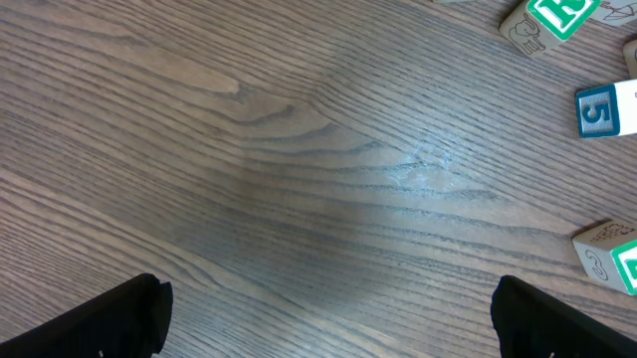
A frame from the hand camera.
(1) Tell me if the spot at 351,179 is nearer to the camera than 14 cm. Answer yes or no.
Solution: no
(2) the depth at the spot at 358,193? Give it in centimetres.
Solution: 21.9 cm
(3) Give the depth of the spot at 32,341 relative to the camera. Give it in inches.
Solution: 2.4 in
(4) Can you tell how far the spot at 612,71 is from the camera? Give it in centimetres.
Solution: 20.7 cm
